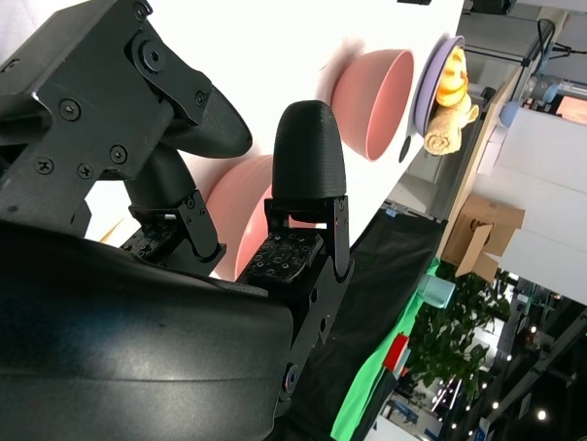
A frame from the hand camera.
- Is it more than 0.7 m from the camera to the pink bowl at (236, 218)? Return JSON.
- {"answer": false}
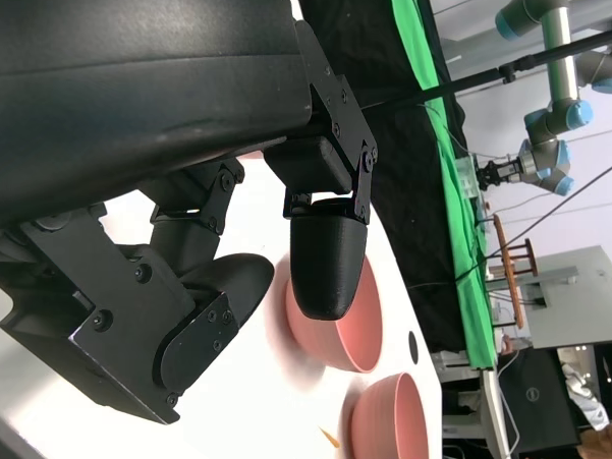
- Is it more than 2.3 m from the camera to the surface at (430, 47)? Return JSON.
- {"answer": false}
